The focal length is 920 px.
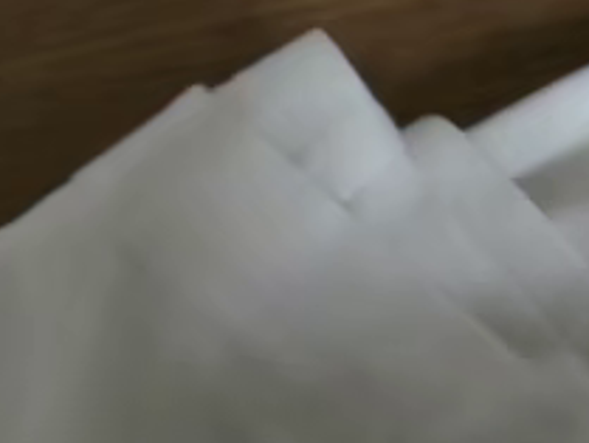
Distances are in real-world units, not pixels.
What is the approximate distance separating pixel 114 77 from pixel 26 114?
17 mm

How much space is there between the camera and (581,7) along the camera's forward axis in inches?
5.23

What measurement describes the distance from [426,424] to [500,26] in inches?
2.30

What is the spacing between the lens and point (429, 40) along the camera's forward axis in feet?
0.46

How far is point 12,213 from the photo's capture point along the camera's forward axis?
15.4 centimetres

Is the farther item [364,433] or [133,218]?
[133,218]

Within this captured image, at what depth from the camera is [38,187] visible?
0.15 meters

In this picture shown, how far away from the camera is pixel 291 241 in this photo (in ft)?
0.45

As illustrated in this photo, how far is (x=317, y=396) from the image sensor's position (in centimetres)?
12.7

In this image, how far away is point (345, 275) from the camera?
0.440ft

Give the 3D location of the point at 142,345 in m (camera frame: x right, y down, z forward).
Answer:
(-0.022, 0.019, 0.136)

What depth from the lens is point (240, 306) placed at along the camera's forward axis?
0.446ft

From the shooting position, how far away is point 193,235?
5.62 inches

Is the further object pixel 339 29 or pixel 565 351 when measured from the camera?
pixel 339 29

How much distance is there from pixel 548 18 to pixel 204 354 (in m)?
0.07

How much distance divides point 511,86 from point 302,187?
0.110 feet

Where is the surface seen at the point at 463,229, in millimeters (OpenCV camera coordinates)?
(24, 1, 130)

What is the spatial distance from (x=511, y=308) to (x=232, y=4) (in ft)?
0.21

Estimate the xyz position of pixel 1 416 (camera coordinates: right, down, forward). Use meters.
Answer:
(-0.045, 0.030, 0.140)
